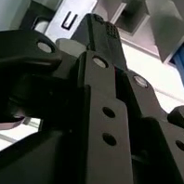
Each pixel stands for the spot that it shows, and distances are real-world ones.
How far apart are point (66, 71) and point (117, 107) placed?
27 millimetres

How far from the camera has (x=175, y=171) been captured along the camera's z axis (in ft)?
0.285

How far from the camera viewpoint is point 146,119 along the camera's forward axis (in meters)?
0.109

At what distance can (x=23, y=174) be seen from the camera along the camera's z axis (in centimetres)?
7.4

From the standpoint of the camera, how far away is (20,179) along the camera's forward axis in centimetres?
7.3

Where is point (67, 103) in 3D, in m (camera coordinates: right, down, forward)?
(-0.007, 0.003, 0.111)

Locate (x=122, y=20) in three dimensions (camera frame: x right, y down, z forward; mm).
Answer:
(29, -70, 360)

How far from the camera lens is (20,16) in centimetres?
21.4

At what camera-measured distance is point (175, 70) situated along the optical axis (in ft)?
1.421

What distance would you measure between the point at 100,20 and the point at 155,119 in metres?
0.073

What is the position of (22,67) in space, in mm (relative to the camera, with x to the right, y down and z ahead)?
(-20, -7, 108)

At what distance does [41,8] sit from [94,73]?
4.11 inches

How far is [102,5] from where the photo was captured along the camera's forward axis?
1.233ft

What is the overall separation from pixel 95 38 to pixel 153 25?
25.5 cm

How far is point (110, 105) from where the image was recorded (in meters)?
0.100

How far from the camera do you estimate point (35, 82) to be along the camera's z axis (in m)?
0.112

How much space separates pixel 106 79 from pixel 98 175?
0.048 m
